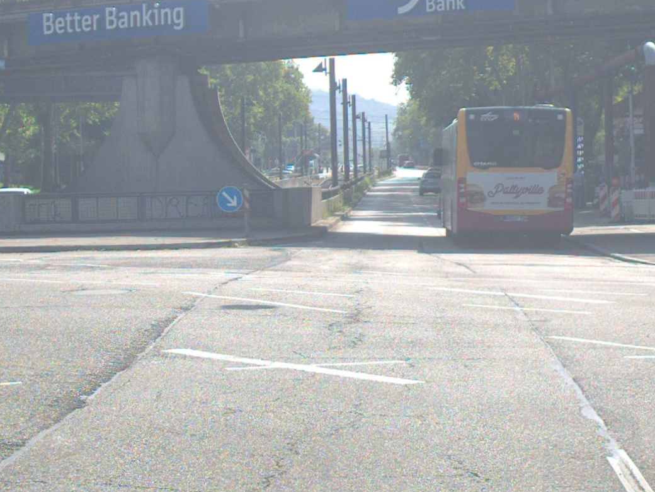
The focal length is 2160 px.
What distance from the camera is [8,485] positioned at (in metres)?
10.3

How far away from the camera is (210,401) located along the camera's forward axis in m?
13.7

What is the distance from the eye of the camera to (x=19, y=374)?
1521 centimetres

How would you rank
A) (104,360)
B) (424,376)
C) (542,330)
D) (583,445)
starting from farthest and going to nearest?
(542,330) > (104,360) > (424,376) > (583,445)

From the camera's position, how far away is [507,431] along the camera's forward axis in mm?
12386

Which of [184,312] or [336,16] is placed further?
[336,16]

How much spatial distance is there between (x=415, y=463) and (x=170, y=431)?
185cm

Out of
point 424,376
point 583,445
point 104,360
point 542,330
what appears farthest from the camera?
point 542,330

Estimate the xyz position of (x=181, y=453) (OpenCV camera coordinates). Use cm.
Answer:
(-77, 108, 1141)

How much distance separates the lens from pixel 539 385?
14411 mm

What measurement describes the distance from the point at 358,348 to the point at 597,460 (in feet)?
19.4

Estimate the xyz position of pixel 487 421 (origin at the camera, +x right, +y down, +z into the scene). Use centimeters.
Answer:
(92, 100, 1251)

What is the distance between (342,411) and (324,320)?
6.40 metres

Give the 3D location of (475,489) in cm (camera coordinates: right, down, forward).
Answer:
(70, 114, 1025)

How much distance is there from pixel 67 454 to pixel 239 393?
283 centimetres

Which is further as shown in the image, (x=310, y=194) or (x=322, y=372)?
(x=310, y=194)

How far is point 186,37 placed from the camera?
5981 cm

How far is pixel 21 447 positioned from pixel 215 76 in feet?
189

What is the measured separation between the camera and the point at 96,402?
1364 centimetres

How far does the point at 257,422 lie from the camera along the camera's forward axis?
12.6 metres

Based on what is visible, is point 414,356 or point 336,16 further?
point 336,16

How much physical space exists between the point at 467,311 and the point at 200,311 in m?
2.59

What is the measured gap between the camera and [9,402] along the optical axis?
1367cm
